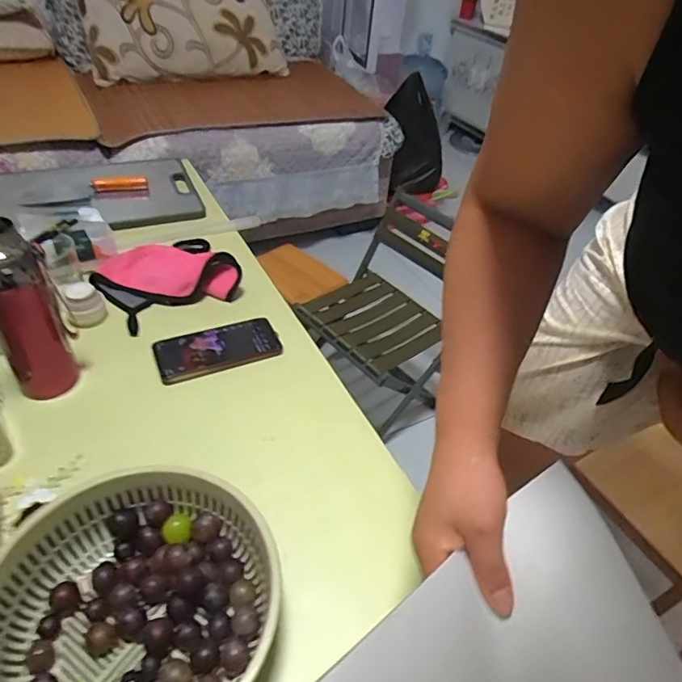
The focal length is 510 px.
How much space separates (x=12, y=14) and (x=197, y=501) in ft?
6.352

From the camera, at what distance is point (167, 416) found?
2.073 ft

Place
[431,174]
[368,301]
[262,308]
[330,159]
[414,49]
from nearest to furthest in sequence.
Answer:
[262,308] < [368,301] < [330,159] < [431,174] < [414,49]

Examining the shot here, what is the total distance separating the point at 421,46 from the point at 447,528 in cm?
270.6

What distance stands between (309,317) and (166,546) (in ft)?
2.391

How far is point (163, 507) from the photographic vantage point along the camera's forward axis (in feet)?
1.588

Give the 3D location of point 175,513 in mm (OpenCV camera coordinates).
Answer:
(-162, 169, 496)

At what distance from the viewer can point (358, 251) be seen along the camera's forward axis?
202.5 cm

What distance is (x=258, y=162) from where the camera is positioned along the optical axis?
4.996 ft

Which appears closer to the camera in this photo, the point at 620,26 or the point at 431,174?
the point at 620,26

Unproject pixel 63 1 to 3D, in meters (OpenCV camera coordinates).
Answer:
(-0.963, -1.179, 1.758)

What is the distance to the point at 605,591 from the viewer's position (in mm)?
361

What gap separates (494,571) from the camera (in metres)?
0.328

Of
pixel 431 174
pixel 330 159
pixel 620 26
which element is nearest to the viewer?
pixel 620 26

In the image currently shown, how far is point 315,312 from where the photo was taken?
115.7 centimetres

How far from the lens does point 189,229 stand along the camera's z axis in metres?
0.925

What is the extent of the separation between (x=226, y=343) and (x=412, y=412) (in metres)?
0.708

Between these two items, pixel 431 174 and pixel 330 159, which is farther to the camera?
pixel 431 174

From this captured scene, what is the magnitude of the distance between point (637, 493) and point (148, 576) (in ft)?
2.583

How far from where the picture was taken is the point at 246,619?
42.4cm

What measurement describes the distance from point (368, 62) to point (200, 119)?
0.703 metres

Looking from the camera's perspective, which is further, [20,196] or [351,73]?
[351,73]

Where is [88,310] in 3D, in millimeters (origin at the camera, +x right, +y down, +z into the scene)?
(-351, -42, 704)
